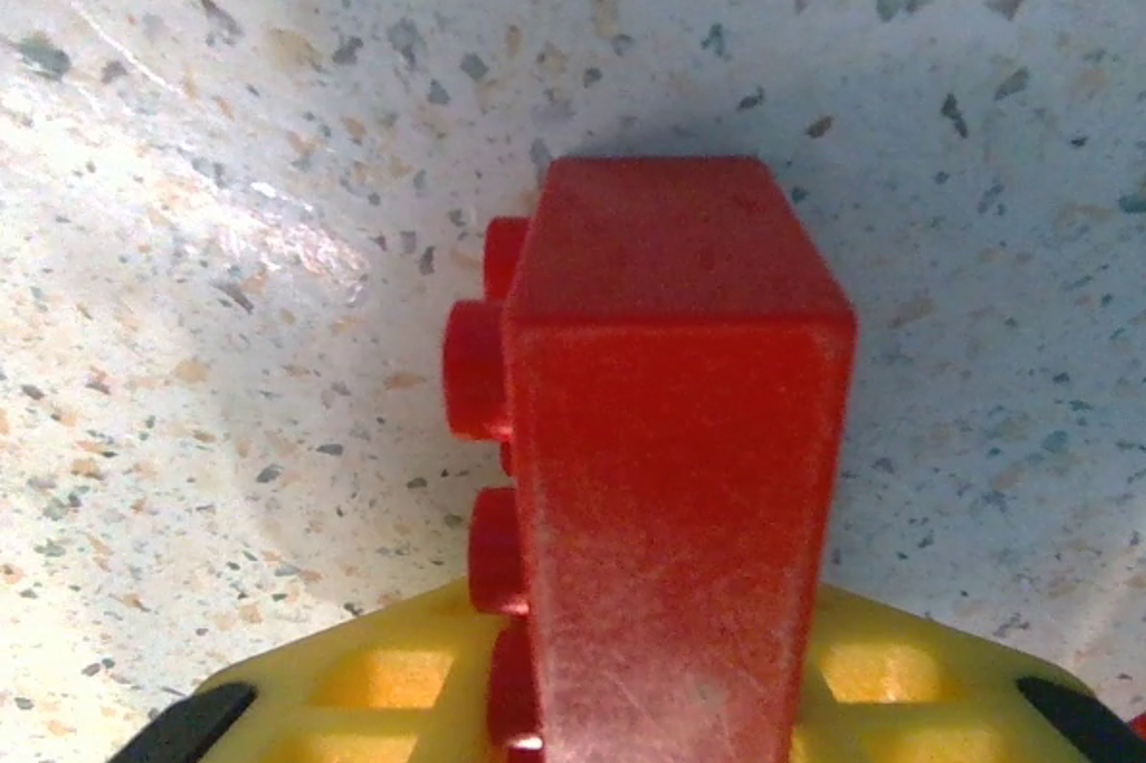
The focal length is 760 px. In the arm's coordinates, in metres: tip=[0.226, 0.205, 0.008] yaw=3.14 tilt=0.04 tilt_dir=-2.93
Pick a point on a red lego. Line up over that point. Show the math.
Red lego: at (664, 431)
Where the gripper would land: (629, 600)
Offset right in the image: about 0.001 m
Offset up in the image: about 0.046 m
Image right, in the arm's axes = (cos(yaw), sin(yaw)) = (cos(3.14), sin(3.14)) = (-1.000, 0.002)
Image up, in the arm's axes = (-sin(yaw), cos(yaw)) = (-0.002, -1.000)
Move = offset right * image right + offset up * image up = 0.001 * (-1.000, 0.002) + 0.046 * (-0.002, -1.000) = (-0.001, -0.046) m
Target = tip + move = (0.226, 0.205) + (-0.001, -0.046) = (0.225, 0.159) m
Distance to move = sqrt((-0.001)^2 + (-0.046)^2) = 0.046 m
Lined up before the move (within 0.02 m)? 0.046 >= 0.02, so no
